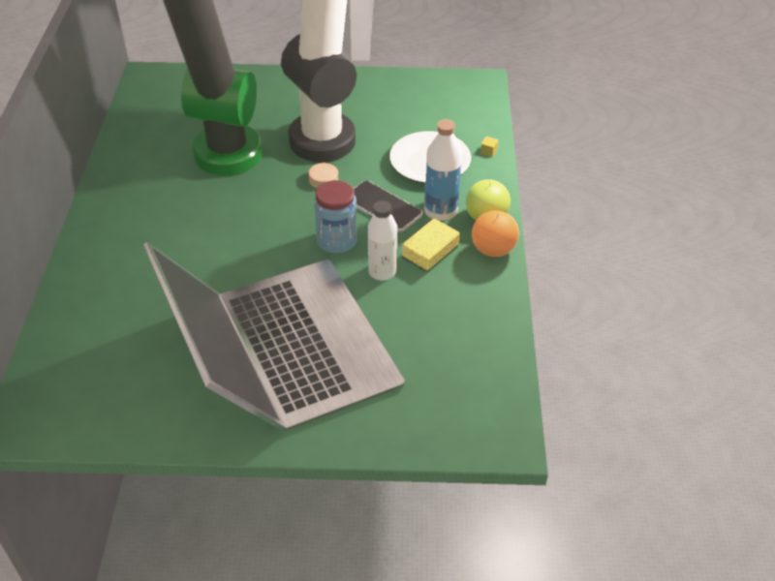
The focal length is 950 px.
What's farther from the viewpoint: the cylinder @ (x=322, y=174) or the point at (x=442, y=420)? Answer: The cylinder @ (x=322, y=174).
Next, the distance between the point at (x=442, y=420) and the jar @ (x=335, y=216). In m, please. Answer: Approx. 0.41 meters.
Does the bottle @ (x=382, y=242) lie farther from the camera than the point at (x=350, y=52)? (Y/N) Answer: N.
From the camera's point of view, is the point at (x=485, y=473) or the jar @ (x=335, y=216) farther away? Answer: The jar @ (x=335, y=216).
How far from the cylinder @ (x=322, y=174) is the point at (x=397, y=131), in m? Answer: Approx. 0.22 meters.
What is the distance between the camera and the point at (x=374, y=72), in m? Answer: Approx. 2.11 meters.
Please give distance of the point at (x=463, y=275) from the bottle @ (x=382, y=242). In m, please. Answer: Approx. 0.17 meters.
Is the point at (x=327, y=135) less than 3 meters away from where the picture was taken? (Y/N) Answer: Y.
